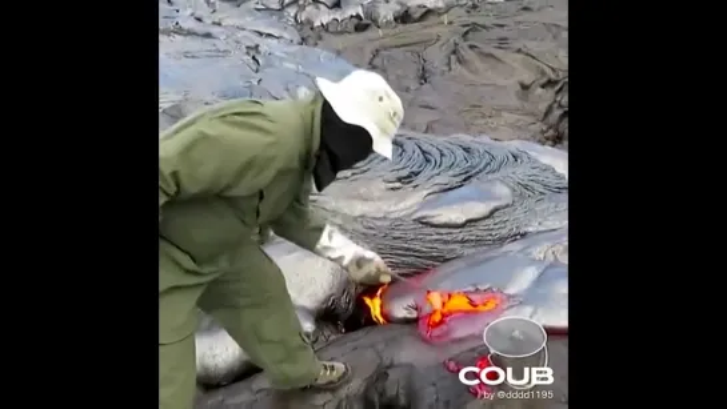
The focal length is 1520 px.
i need the depth for the white cap near x=367, y=105
A) 4.7m B) 2.2m
A)
From where this photo was taken, how far away is the green hooded jacket near x=239, y=177?
A) 4.6m B) 2.9m
A)
What's the range from the camera to the black face mask near x=338, y=147?
A) 4.7m B) 1.1m C) 2.2m D) 0.5m
A)
What's the camera depth reading for point x=310, y=305?
A) 8.4m B) 4.8m
B)
How much distance separates the camera from point x=180, y=191?
A) 2.8m B) 4.6m
B)
How far from the camera would you say point x=364, y=213 is?
A) 1.3m B) 2.5m C) 4.8m
C)
What's the camera's distance to point x=238, y=273?
A) 4.8m B) 3.3m C) 2.3m D) 1.6m
A)
